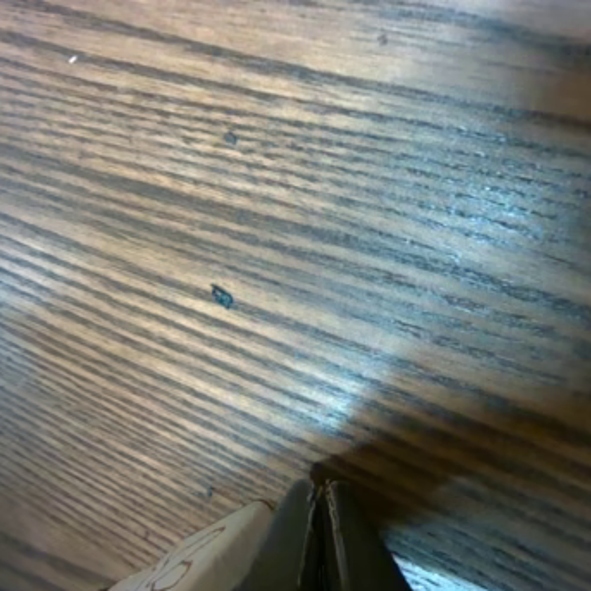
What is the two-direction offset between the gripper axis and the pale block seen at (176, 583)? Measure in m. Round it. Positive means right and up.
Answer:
(-0.02, -0.01)
